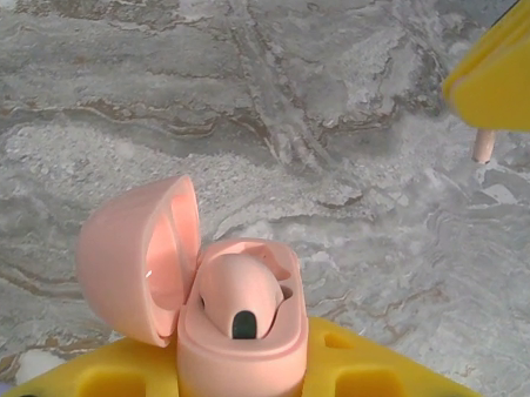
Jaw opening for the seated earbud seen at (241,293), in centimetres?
1.2 centimetres
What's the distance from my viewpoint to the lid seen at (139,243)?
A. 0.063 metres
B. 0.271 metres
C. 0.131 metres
A. 0.063 metres
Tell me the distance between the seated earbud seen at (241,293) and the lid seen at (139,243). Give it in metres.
0.016 metres
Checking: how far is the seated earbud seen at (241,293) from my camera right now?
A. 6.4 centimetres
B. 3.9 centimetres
A. 6.4 centimetres
